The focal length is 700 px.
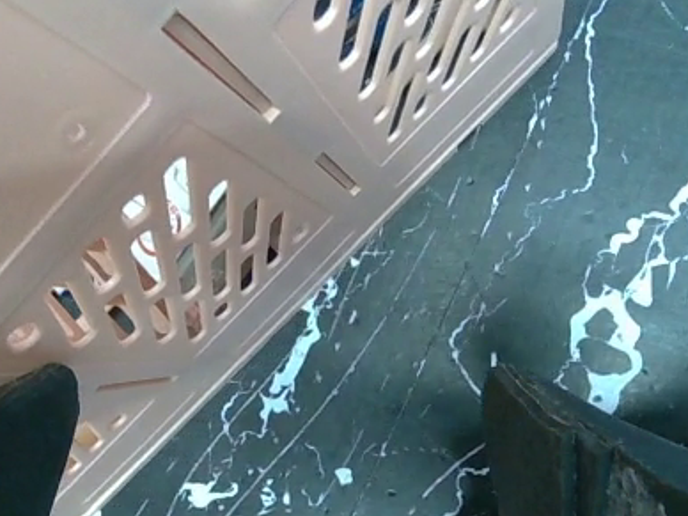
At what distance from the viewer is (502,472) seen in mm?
134

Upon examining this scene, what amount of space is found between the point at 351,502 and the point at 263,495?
0.033 meters

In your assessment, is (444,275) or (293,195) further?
(444,275)

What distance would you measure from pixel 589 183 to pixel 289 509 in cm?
15.5

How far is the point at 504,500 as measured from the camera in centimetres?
13.3

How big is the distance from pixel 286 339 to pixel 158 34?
0.166 m

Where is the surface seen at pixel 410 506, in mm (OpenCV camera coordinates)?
(23, 86, 239)

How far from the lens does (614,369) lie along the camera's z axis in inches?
9.04

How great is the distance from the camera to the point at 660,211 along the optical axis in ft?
0.760

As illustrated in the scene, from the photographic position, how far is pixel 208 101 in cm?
11.9

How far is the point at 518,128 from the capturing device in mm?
245

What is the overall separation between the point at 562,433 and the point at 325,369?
6.01 inches

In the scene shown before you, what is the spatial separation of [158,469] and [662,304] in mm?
189

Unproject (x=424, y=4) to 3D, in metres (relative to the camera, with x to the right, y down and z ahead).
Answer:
(0.017, -0.055, 0.155)

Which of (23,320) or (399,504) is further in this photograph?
(399,504)

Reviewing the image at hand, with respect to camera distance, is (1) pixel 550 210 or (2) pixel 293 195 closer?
(2) pixel 293 195

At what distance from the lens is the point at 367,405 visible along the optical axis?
24.6 cm

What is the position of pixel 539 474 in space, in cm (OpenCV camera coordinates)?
(3.2, 3.6, 11.4)

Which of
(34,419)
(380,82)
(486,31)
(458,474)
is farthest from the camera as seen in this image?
(458,474)

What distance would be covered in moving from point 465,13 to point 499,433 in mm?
101

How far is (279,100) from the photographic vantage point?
136 millimetres

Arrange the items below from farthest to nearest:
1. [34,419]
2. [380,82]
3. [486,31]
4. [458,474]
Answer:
[458,474], [486,31], [380,82], [34,419]

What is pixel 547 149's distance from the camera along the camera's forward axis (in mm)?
242
